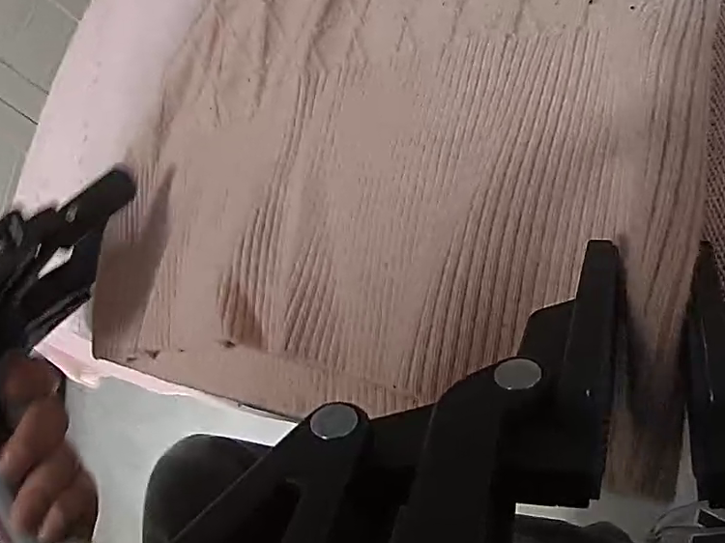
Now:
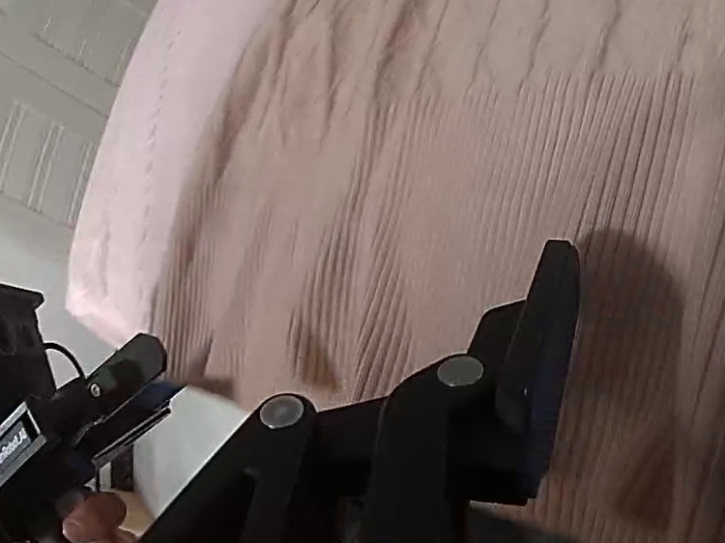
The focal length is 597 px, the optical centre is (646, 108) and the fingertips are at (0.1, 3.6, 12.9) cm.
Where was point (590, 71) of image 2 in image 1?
[506, 32]
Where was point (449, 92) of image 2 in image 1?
[376, 58]
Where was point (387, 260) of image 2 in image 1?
[313, 218]
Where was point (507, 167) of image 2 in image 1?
[428, 121]
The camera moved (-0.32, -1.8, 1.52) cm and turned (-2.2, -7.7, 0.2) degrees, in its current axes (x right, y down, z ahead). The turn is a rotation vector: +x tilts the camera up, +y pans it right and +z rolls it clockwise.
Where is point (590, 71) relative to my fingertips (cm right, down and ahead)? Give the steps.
Same point in image 1: (506, 32)
Lens distortion: small
Without the rotation = (506, 32) rotated by (2.2, 7.7, -0.2) degrees = (588, 11)
Parallax in y = 11 - 71 = -60 px
Pixels from centre = 11 - 108 = -97 px
Depth = (focal length * move down - pixels from centre * move ahead) / parallax = (597 * (-1.8) - (-97) * 1.52) / (-60) = (-1074.6 - (-147.44)) / (-60) = -927.16 / (-60) = 15.5 cm
Right of the camera = (x - centre x) * depth / focal length = (590 - 646) * 15.5 / 597 = -1.5 cm
Down from the camera = (y - centre y) * depth / focal length = (71 - 108) * 15.5 / 597 = -1.0 cm
From the fingertips = (right, down, depth) - fingertips = (-1.5, -1.0, 15.5) - (0.1, 3.6, 12.9) = (-1.6, -4.6, 2.6) cm
Between the fingers? no
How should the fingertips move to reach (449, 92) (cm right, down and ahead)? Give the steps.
Same point in image 1: (376, 58)
Lens distortion: noticeable, but triangulation still works here
Without the rotation = (376, 58) rotated by (2.2, 7.7, -0.2) degrees = (467, 39)
Parallax in y = 39 - 92 = -53 px
Pixels from centre = 39 - 108 = -69 px
Depth = (focal length * move down - pixels from centre * move ahead) / parallax = (597 * (-1.8) - (-69) * 1.52) / (-53) = (-1074.6 - (-104.88)) / (-53) = -969.72 / (-53) = 18.3 cm
Right of the camera: about -6.2 cm
Down from the camera: about -0.5 cm
From the fingertips = (right, down, depth) - fingertips = (-6.2, -0.5, 18.3) - (0.1, 3.6, 12.9) = (-6.3, -4.1, 5.4) cm
Between the fingers? no
